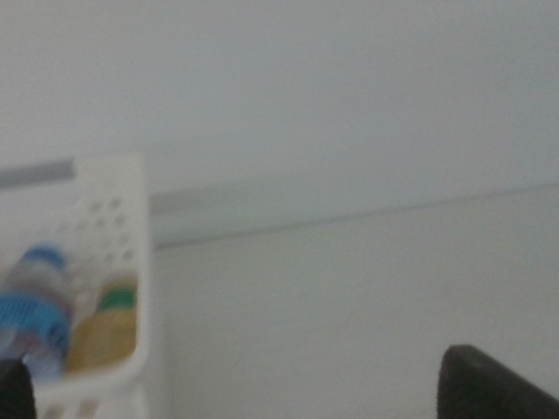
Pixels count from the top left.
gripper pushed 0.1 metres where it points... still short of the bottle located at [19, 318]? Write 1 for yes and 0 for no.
1
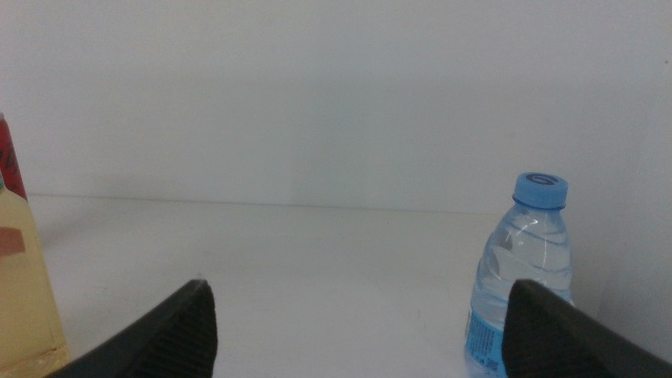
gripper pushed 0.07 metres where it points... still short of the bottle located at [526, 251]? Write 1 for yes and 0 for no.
1
